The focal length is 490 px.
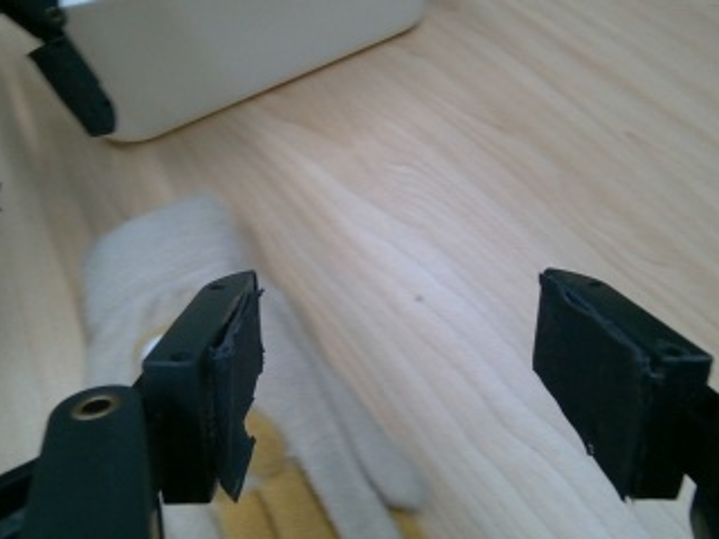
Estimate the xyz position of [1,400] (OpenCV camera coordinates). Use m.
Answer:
(-0.166, 0.061, 0.223)

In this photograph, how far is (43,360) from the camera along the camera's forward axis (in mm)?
234

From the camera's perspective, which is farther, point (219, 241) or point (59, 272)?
point (59, 272)

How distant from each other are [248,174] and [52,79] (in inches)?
4.50

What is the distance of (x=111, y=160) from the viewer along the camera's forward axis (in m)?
0.307

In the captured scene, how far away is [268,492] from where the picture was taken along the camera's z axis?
0.584 ft

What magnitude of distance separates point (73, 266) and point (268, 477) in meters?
0.168

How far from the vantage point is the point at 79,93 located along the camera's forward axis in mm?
207

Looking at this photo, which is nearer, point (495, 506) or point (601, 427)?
point (601, 427)

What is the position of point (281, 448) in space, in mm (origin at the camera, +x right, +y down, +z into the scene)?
(-30, 69, 187)

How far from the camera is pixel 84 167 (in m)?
0.305

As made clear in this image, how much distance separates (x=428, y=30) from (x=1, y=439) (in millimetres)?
373

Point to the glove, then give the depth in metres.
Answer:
(160, 279), 0.221 metres

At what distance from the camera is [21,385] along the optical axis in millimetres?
227

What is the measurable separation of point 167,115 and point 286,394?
8.10 inches

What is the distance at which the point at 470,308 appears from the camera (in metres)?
0.244

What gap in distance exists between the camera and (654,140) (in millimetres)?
307

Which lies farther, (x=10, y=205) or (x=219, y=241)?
(x=10, y=205)
